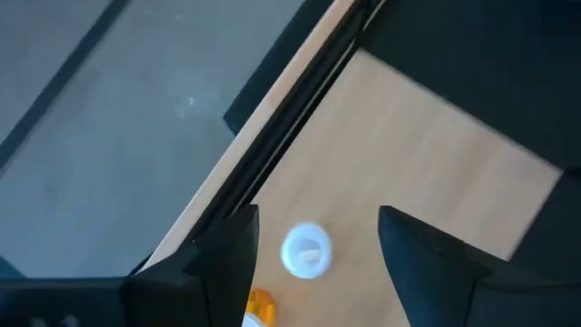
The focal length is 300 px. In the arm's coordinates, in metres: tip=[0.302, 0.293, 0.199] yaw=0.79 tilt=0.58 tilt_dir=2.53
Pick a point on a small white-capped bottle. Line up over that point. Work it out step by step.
Small white-capped bottle: at (305, 250)
Spot straight below the gripper: (323, 225)
Offset right in the picture ~ -0.012 m
Offset up in the picture ~ -0.016 m
Picture right, in the arm's axes = (cos(yaw), sin(yaw)) = (cos(0.79), sin(0.79)) = (0.704, 0.710)
Picture up, in the arm's axes = (-sin(yaw), cos(yaw)) = (-0.710, 0.704)
Move = offset right * picture right + offset up * picture up = -0.012 * (0.704, 0.710) + (-0.016) * (-0.710, 0.704) = (0.003, -0.020) m
Goal = tip + move = (0.302, 0.293) + (0.003, -0.020) = (0.305, 0.273) m
Distance to move = sqrt(0.003**2 + (-0.020)**2) = 0.02022 m
Lined up before moving (within 0.02 m)? 0.02022 >= 0.02, so no
